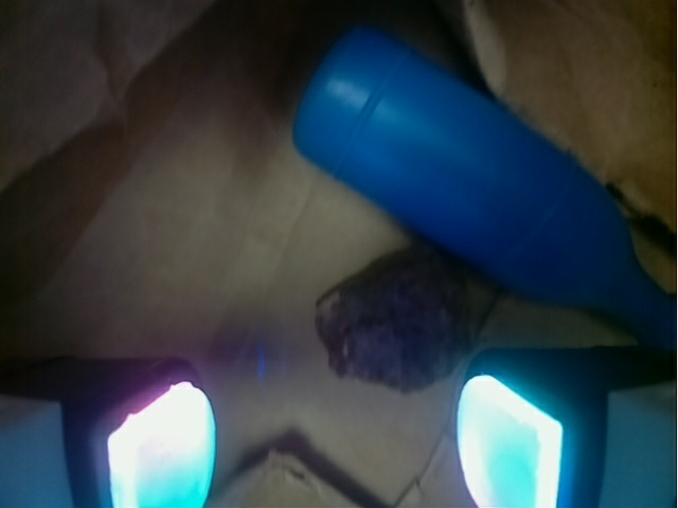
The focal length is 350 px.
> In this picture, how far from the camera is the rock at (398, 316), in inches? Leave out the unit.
3.2
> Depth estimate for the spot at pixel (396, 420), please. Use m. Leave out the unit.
0.099
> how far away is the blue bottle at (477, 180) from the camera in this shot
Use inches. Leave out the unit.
3.0
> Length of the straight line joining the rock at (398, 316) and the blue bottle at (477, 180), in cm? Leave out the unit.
3.5
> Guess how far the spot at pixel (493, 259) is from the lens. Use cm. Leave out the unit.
8.3
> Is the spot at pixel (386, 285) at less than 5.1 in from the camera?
yes
